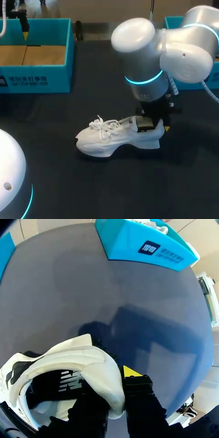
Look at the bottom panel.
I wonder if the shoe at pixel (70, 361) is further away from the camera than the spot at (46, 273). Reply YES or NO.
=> NO
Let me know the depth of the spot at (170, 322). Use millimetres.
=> About 255 mm from the camera.
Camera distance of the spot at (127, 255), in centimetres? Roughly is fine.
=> Somewhere near 22 cm.
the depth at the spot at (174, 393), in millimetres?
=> It's roughly 237 mm from the lens.
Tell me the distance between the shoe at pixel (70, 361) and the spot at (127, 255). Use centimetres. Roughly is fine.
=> ~29 cm
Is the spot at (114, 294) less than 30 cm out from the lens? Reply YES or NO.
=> YES
